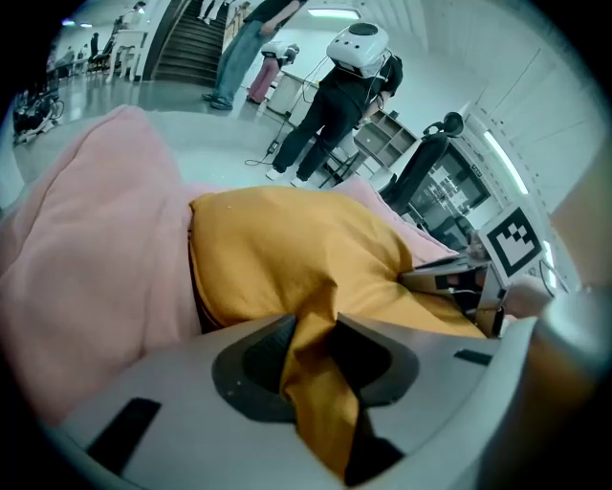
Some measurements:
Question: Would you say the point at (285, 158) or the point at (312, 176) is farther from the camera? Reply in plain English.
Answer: The point at (312, 176) lies farther out.

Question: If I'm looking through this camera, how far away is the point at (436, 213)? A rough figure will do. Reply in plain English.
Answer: It's roughly 3.32 m from the lens.

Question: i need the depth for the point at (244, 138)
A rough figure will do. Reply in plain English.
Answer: Maybe 1.16 m.

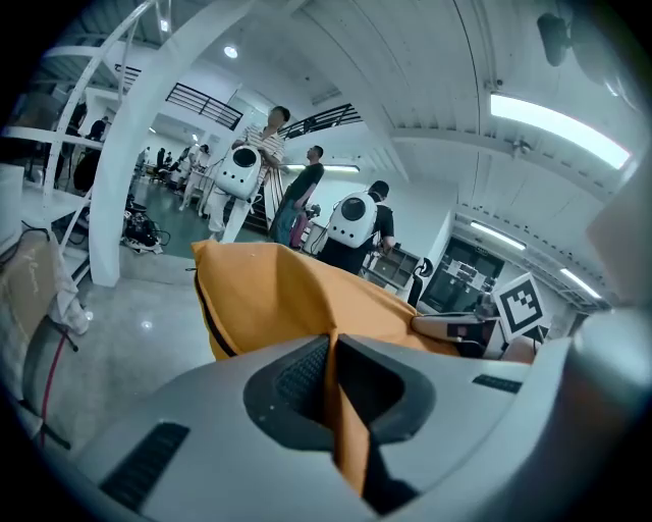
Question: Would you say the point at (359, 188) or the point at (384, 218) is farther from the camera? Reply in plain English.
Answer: The point at (359, 188) lies farther out.

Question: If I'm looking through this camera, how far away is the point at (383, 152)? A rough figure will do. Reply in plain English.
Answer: It's roughly 2.51 m from the lens.

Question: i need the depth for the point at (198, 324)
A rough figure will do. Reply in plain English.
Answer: Maybe 0.91 m.

